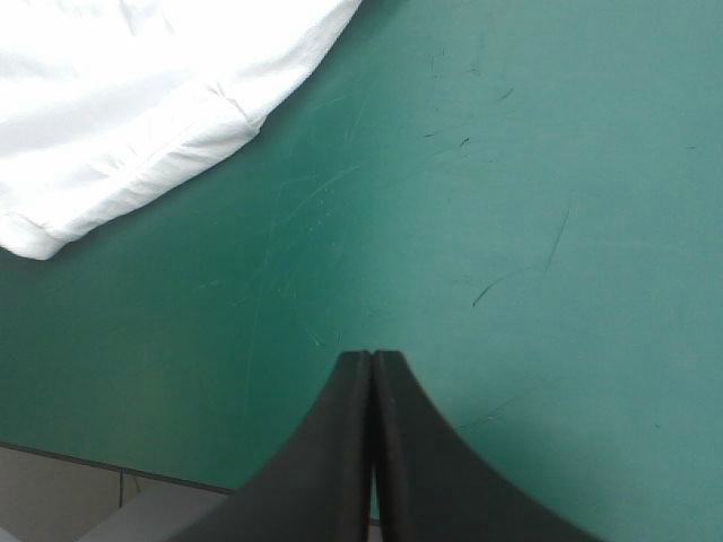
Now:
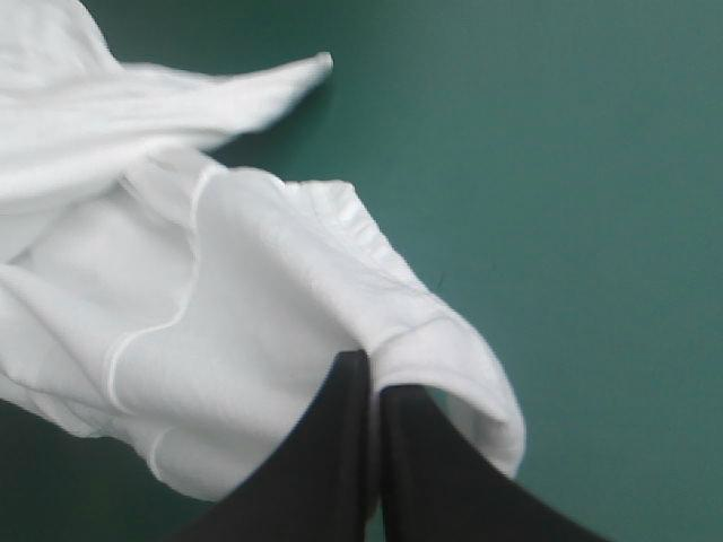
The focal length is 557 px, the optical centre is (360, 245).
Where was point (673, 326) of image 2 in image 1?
out of view
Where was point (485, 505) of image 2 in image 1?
on the gripper
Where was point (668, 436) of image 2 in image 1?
out of view
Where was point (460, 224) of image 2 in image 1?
out of view
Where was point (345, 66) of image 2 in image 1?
out of view
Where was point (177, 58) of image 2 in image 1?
out of view
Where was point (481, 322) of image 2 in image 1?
out of view
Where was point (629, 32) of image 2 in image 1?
out of view
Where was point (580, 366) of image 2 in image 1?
out of view
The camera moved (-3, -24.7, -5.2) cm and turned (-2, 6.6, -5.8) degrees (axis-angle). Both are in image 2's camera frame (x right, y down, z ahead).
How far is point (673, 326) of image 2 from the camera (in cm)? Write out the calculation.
In image 1: out of view, so can't triangulate
Depth ≈ 36.7 cm
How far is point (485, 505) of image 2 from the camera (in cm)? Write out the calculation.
In image 1: it moves with the camera, so can't triangulate
Depth ≈ 6.6 cm
